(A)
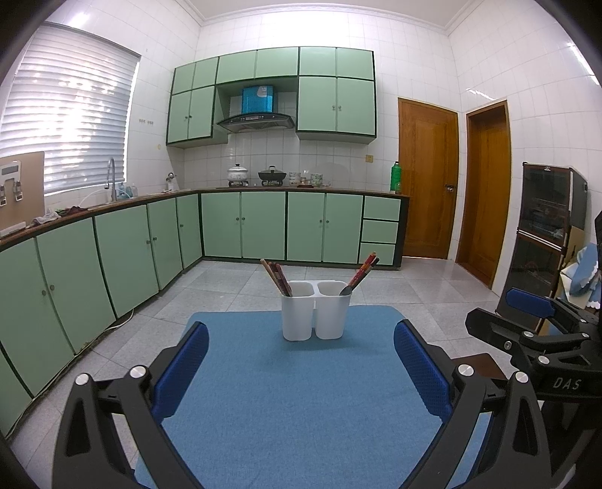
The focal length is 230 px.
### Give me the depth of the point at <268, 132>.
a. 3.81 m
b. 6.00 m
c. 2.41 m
c. 2.41 m

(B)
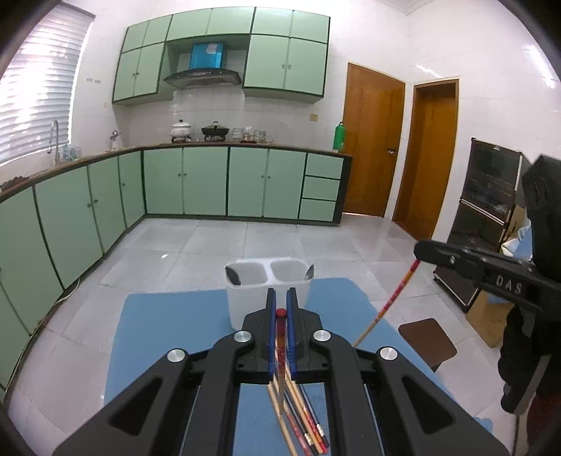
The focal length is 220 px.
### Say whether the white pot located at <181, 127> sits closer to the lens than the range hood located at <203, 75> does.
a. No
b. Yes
a. No

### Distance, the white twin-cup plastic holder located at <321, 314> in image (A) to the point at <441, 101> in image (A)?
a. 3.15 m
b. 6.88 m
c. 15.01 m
a. 3.15 m

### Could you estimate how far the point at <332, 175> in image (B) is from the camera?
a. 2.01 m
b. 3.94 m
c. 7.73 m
a. 2.01 m

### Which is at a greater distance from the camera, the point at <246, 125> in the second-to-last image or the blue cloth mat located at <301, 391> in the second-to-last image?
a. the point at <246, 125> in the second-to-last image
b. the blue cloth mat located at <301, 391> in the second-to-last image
a. the point at <246, 125> in the second-to-last image

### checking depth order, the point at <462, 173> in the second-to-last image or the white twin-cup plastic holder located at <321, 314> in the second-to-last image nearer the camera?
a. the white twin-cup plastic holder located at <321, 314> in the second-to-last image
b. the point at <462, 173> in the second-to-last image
a. the white twin-cup plastic holder located at <321, 314> in the second-to-last image

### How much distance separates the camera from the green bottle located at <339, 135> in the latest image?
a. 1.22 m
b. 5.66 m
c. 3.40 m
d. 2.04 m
d. 2.04 m

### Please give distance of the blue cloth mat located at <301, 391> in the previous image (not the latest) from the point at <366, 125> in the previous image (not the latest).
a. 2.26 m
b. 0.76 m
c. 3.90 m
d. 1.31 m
a. 2.26 m

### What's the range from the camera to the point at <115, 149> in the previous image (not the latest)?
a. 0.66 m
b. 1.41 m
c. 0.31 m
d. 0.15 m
b. 1.41 m

